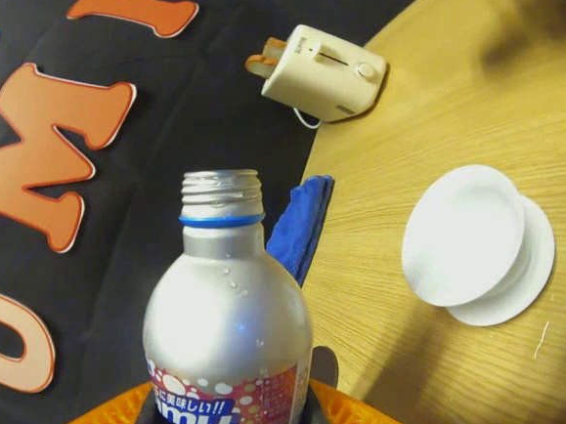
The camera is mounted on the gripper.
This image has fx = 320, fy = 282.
**Question:** Distance of pixel (129, 344) from the lens?
(A) 101.7 centimetres
(B) 46.5 centimetres
**Answer:** B

**Question:** Estimate how far from the lens pixel (137, 30) is.
(A) 23.9 centimetres
(B) 50.9 centimetres
**Answer:** B

**Question:** Which is further into the scene, pixel (289, 26) or pixel (254, 412)?
(A) pixel (254, 412)
(B) pixel (289, 26)
**Answer:** B

**Question:** Give the depth of pixel (154, 49) relative to the camera.
(A) 30.8 centimetres
(B) 51.9 centimetres
**Answer:** B

**Question:** What's the spatial distance between pixel (154, 49) and pixel (194, 184)?
(A) 27.5 centimetres
(B) 60.4 centimetres
**Answer:** B

**Question:** In this photo, does pixel (194, 184) lie less than 3.9 centimetres from the point the shot was taken from?
(A) No
(B) Yes
**Answer:** A

**Question:** distance from camera to pixel (185, 69)?
(A) 32.2 centimetres
(B) 53.1 centimetres
(C) 87.6 centimetres
(D) 144.5 centimetres
**Answer:** B

